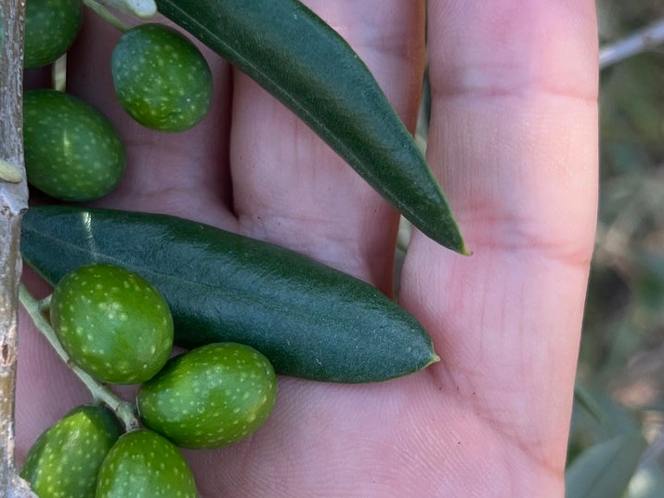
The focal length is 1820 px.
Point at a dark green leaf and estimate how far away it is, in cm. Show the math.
Pixel: (239, 293)
Edge pixels: (28, 217), (432, 360)
Span in pixels = √((432 - 28)² + (360 - 217)²) = 429 px
Real span ≈ 4.8 cm
Depth = focal length × real span / span in pixels = 1820 × 4.8 / 429 = 20.4 cm
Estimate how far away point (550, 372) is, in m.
0.22
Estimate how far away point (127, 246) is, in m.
0.20
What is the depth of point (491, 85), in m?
0.22
